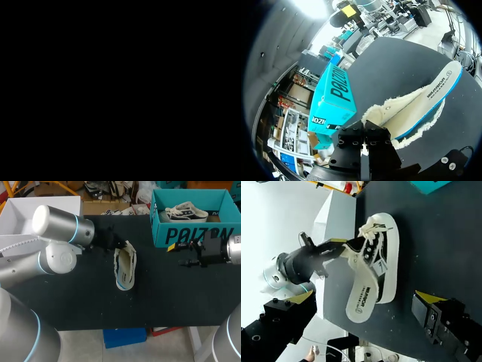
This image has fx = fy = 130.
Along the camera's viewing axis, the sneaker @ x=385, y=249 is 13 in out.
A straight line from the sneaker @ x=385, y=249 to the spot at x=424, y=229 would be 4 in long.
The spot at x=422, y=337 lies at roughly 10 in from the camera.
Comparing the spot at x=424, y=229 and the spot at x=291, y=232, the smaller distance from the camera belongs to the spot at x=424, y=229.
In camera coordinates, the spot at x=475, y=219 has a depth of 7 in.
The z-distance from the camera to the spot at x=306, y=213 is 68 in.
